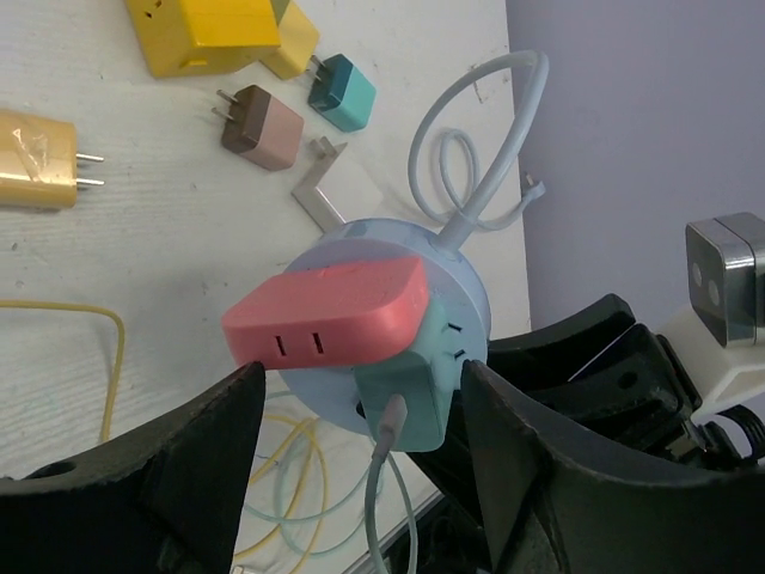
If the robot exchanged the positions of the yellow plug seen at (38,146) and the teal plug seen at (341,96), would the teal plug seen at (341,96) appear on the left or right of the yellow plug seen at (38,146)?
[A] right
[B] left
[B] left
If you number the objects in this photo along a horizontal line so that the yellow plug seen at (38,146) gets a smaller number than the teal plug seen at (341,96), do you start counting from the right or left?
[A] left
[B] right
[A] left
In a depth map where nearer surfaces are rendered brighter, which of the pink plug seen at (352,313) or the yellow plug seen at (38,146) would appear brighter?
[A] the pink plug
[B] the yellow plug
[A] the pink plug
